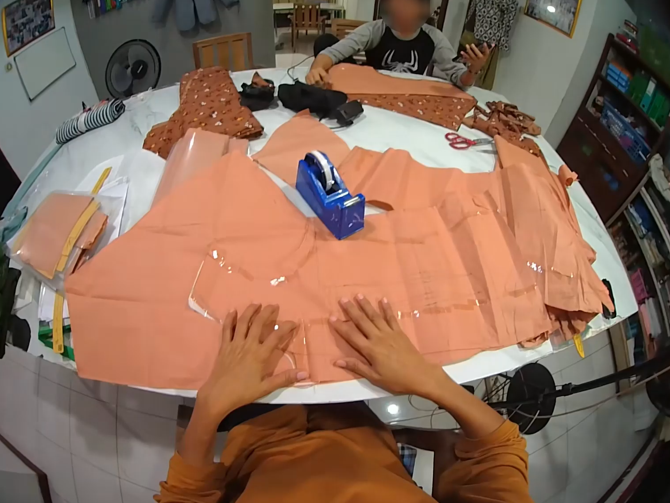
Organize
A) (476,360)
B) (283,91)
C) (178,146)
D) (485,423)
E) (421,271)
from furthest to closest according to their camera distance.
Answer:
(283,91), (178,146), (421,271), (476,360), (485,423)

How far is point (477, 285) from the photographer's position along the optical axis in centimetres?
44.9

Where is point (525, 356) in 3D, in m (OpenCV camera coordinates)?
(0.353, 0.188, 0.382)

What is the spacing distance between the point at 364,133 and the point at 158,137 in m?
0.631

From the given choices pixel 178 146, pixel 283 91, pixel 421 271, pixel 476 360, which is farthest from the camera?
pixel 283 91

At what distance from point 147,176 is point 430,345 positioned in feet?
2.276

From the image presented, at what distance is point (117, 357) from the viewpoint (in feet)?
1.076

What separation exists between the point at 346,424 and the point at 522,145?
39.25 inches

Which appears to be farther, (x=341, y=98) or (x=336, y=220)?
(x=341, y=98)

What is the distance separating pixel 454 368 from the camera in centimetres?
36.3

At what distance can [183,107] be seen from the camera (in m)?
0.714

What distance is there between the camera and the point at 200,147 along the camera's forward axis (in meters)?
0.567

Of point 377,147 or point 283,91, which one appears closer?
point 377,147

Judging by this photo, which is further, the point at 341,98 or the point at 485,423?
the point at 341,98

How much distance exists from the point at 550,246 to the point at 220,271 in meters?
0.627

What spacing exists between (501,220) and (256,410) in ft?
2.129

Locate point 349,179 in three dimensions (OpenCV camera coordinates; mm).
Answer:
(31, -156, 575)

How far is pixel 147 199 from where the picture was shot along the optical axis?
1.601 ft

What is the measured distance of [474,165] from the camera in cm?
65.3

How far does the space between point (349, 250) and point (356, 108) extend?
0.462 metres

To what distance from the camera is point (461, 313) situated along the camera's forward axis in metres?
0.415

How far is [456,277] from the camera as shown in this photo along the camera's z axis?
1.487 feet

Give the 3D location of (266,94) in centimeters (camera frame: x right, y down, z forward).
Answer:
(-19.9, -47.1, 70.0)
